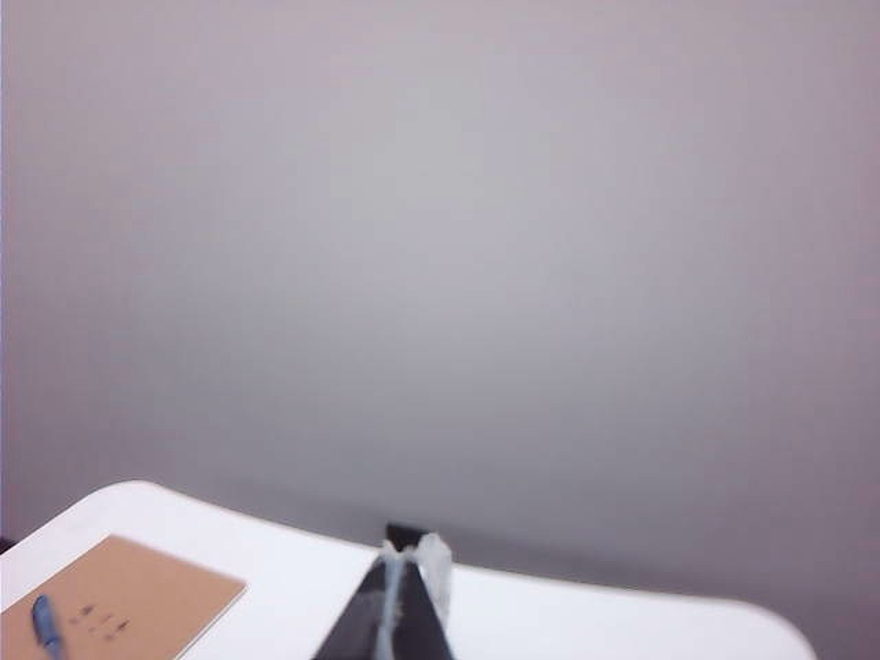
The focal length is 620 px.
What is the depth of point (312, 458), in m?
1.07
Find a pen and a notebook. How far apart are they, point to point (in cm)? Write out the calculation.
Pen: at (44, 626), depth: about 51.6 cm
Notebook: at (125, 605), depth: about 54.9 cm
Gap in the image plane: about 5.2 cm
Depth gap = 54.9 - 51.6 = 3.3 cm
Distance = sqrt(gap in the image plane^2 + depth gap^2) = sqrt(5.2^2 + 3.3^2) = 6.2 cm
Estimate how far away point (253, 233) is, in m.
0.93
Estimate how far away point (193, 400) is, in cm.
112.5
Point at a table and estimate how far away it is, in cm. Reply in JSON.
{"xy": [578, 620], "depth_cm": 50.8}
